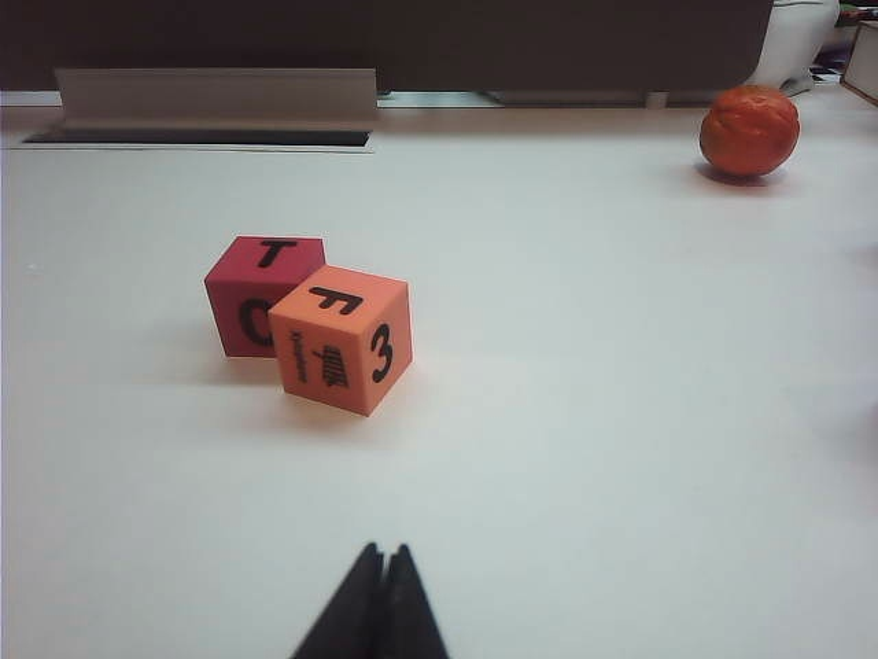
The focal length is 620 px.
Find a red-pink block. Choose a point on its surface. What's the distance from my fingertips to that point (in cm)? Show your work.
Where the fingertips would meet: pixel (388, 570), depth ≈ 9.6 cm
Red-pink block: pixel (254, 291), depth ≈ 32.7 cm
Ahead = object depth - fingertip depth = 32.7 - 9.6 = 23.1 cm
Right of the fingertips ≈ -9.2 cm
Down from the fingertips ≈ -5.6 cm
Straight-line distance = sqrt(ahead^2 + right^2 + down^2) = sqrt(23.1^2 + (-9.2)^2 + (-5.6)^2) = 25.5 cm
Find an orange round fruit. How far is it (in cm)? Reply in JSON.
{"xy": [749, 131], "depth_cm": 50.6}
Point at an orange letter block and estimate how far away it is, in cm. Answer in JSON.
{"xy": [342, 339], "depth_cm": 28.9}
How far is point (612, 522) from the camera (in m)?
0.257
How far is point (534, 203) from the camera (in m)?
0.514
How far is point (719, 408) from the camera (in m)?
0.312
